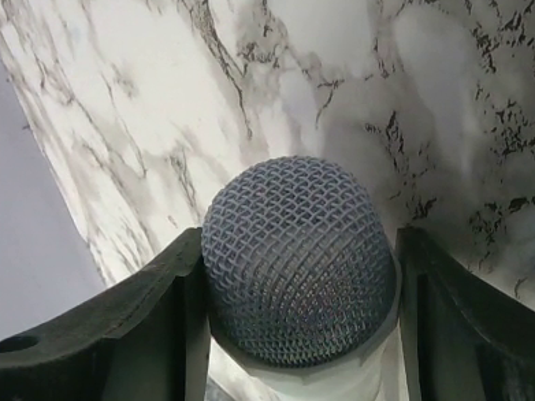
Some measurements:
Operator: Would rotating the camera to the right push the marble further from the centre of view?
Robot: No.
Operator: Which way does the marble slide in the picture if it's pulled away from the microphone, right or left?
Robot: Right.
